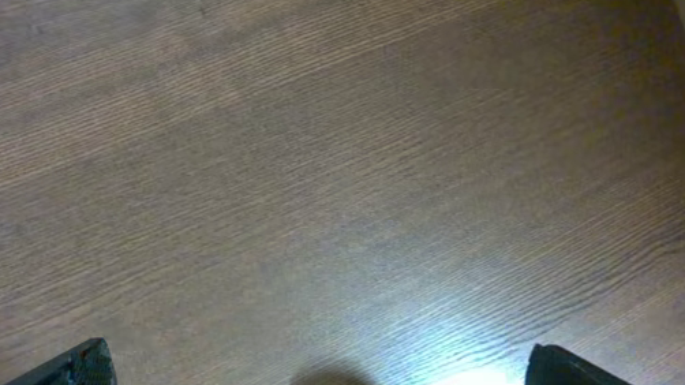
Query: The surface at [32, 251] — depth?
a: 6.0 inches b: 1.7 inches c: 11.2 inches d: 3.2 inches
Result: c
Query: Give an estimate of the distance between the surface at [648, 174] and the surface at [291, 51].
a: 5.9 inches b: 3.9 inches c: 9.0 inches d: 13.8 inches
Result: d
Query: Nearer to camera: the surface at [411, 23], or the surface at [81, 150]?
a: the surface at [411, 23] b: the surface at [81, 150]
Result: b
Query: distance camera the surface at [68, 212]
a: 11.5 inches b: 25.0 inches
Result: a
